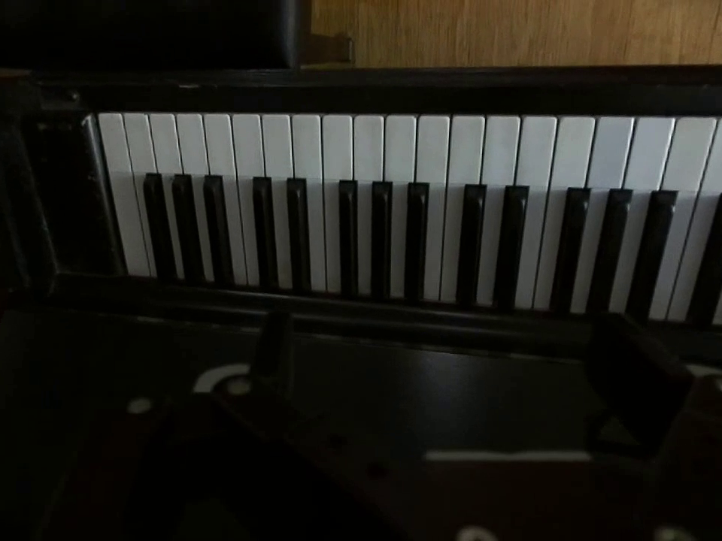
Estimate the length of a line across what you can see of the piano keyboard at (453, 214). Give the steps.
Real size ≈ 14.4 cm
Endpoints: (453, 303), (455, 116)
Apparent size = √((455 − 453)² + (303 − 116)²) = 187 px
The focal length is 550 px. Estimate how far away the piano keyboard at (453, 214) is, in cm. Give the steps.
Depth = focal length × real size ÷ apparent size = 550 × 14.4 ÷ 187 = 42.4 cm
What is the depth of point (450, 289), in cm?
43.5
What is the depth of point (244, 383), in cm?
11.8
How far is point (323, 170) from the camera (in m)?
0.422
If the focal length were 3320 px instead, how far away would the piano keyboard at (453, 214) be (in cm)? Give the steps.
Depth = focal length × real size ÷ apparent size = 3320 × 14.4 ÷ 187 = 255.7 cm
